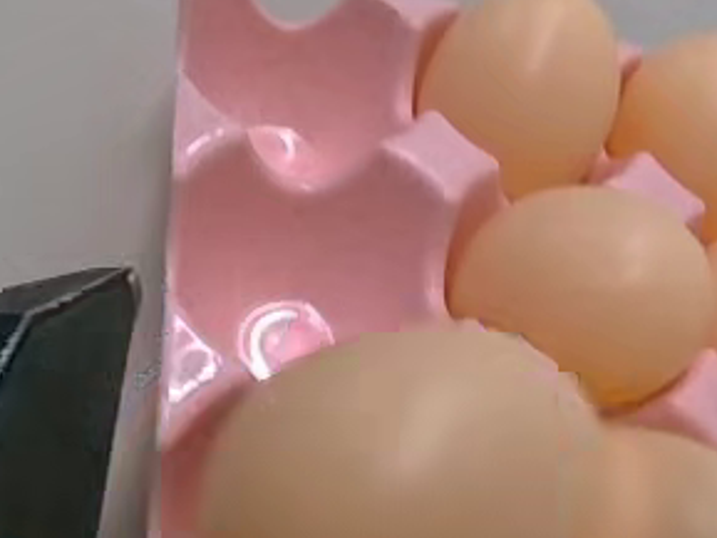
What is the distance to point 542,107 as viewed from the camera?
0.180m

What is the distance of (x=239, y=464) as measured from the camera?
4.74 inches

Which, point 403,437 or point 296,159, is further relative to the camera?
point 296,159

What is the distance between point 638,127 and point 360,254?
69 millimetres

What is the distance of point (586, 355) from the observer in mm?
149

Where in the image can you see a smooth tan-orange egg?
[395,499]

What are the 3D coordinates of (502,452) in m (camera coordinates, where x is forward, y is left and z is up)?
(0.121, -0.018, -0.023)

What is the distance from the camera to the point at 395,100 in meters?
0.189

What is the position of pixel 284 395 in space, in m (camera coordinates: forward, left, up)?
(0.127, 0.009, -0.016)

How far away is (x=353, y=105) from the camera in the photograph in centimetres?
19.2

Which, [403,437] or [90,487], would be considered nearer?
[90,487]

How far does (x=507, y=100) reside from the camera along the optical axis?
0.587 feet

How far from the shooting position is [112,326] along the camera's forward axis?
0.095 m

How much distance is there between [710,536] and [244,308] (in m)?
0.083

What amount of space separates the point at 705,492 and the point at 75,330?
0.296ft

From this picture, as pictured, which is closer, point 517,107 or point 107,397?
point 107,397

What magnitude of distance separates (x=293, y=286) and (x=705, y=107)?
91mm

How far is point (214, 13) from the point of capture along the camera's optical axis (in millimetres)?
188
